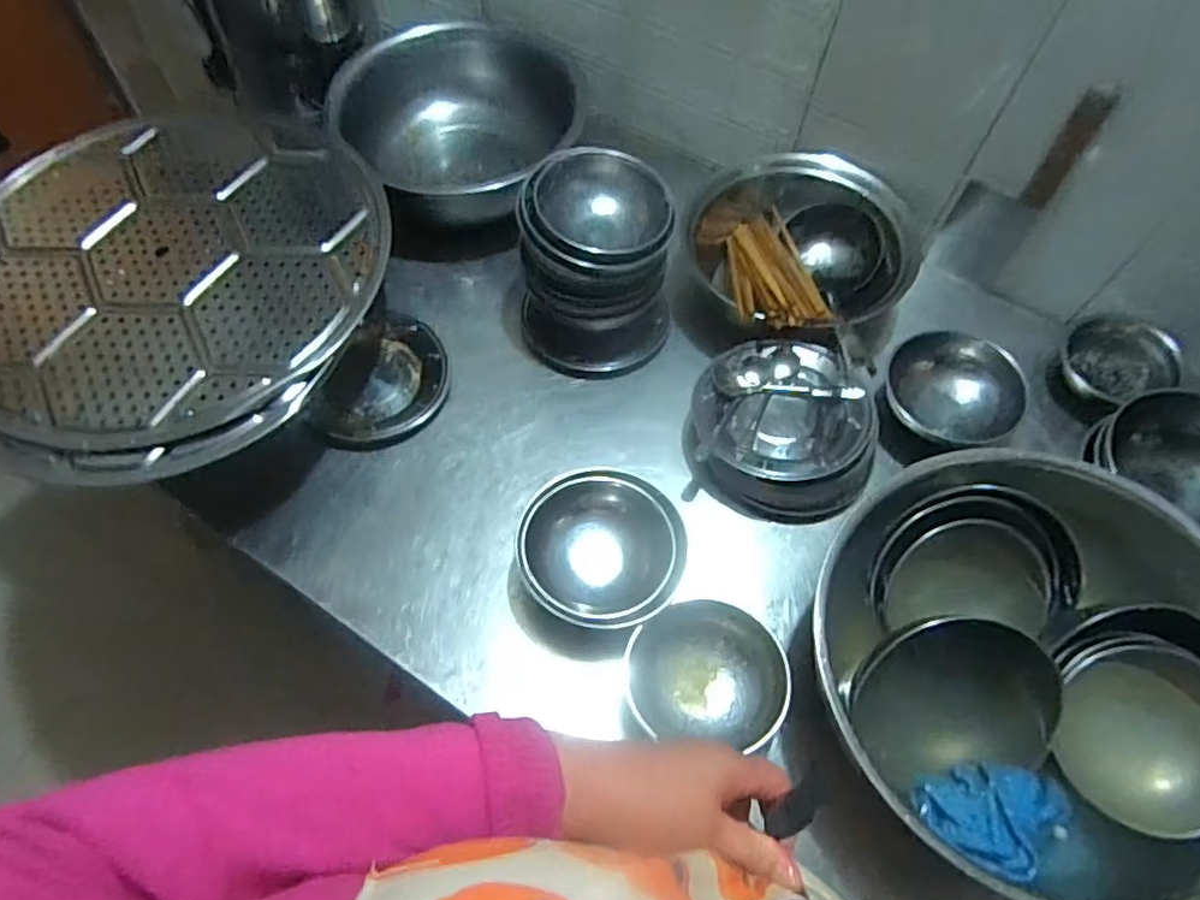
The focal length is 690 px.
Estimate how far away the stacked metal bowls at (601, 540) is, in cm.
70.2
